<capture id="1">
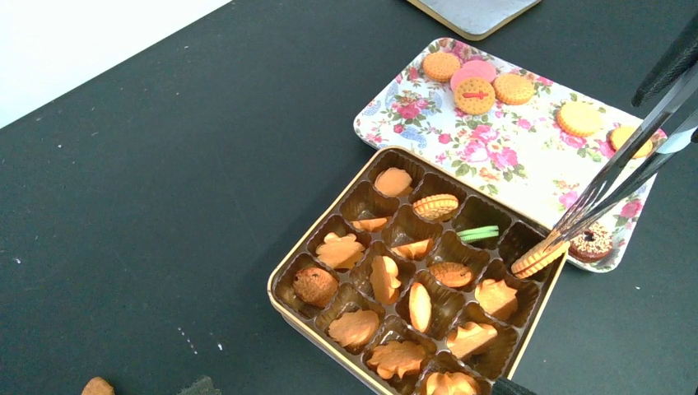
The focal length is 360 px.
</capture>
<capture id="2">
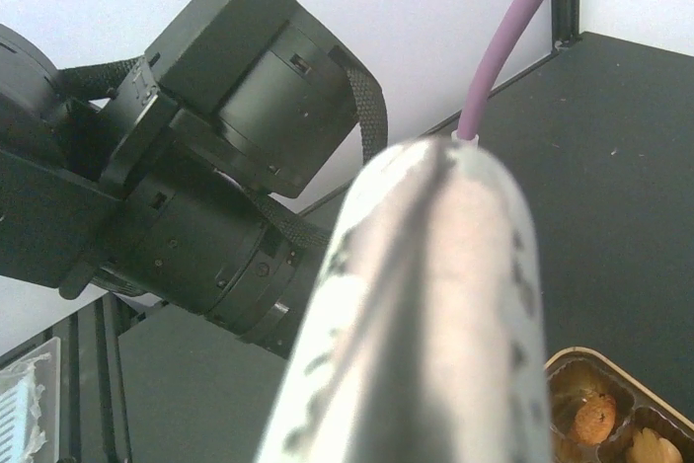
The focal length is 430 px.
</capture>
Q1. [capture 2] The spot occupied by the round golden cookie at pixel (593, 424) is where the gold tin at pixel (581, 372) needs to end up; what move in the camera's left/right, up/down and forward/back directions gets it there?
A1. 0.1 centimetres to the right, 2.5 centimetres down, 1.4 centimetres back

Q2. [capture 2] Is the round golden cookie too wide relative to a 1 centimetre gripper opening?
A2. yes

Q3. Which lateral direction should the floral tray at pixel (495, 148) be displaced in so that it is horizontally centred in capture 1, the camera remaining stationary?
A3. left

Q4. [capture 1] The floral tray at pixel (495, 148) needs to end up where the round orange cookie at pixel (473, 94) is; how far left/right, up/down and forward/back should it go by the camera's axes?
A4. 1.6 centimetres to the left, 6.9 centimetres up, 2.6 centimetres forward

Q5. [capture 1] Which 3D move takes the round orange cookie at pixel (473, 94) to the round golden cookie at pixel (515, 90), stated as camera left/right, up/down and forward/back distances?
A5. 5.2 centimetres to the right, 0.7 centimetres up, 0.5 centimetres forward

